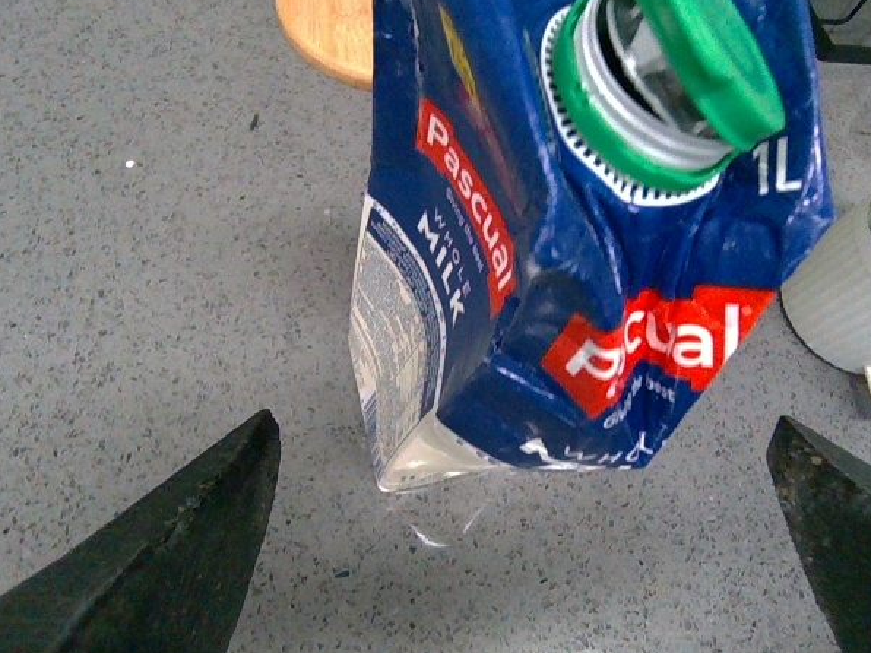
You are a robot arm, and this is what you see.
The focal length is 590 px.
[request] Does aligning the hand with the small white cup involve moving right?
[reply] Yes.
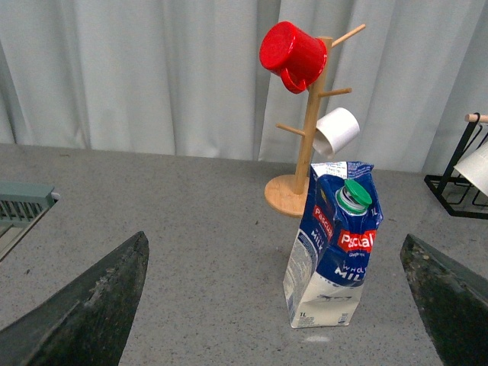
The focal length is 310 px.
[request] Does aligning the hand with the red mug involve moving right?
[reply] Yes.
